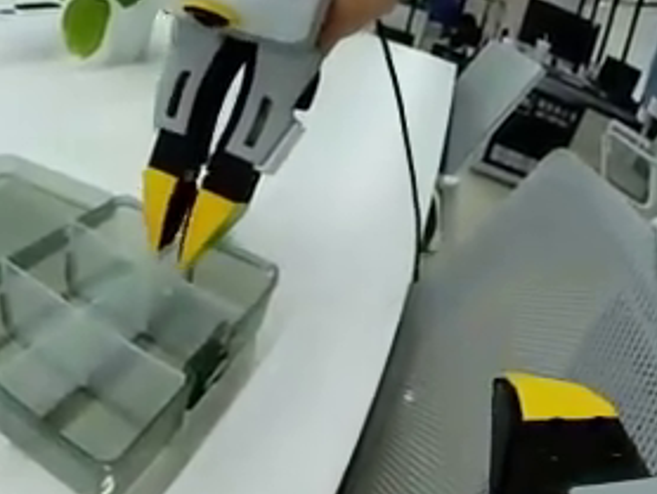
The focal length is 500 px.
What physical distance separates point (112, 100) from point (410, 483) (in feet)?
1.74

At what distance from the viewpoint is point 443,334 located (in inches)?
12.83

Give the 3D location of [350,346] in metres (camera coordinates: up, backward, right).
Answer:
(-0.065, -0.325, 0.016)

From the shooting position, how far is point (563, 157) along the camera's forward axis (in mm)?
332

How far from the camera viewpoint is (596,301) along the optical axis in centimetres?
23.9

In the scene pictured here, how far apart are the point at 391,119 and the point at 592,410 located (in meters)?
0.76

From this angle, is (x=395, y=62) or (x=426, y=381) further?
(x=395, y=62)

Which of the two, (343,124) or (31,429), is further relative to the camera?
(343,124)

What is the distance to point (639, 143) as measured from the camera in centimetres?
222.1

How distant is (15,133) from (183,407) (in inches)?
14.17

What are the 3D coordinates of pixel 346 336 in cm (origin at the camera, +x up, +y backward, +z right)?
(-6.0, -33.3, 1.3)

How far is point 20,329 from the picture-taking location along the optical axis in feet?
0.76

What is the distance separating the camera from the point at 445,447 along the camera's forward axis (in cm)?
24.5

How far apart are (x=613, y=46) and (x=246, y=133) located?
5514 mm

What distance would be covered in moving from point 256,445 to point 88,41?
603 millimetres

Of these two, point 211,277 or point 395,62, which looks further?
point 395,62

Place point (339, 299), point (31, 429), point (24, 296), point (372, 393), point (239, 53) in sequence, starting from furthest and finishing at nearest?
point (339, 299) → point (372, 393) → point (239, 53) → point (24, 296) → point (31, 429)

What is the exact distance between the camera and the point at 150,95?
23.44 inches

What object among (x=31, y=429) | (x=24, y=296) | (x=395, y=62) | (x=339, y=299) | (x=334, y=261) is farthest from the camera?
(x=395, y=62)

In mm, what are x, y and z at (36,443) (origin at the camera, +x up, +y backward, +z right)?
(-85, -165, -111)

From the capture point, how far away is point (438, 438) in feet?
0.83

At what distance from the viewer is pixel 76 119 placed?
0.47m

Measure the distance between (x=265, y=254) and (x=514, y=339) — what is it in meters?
0.20
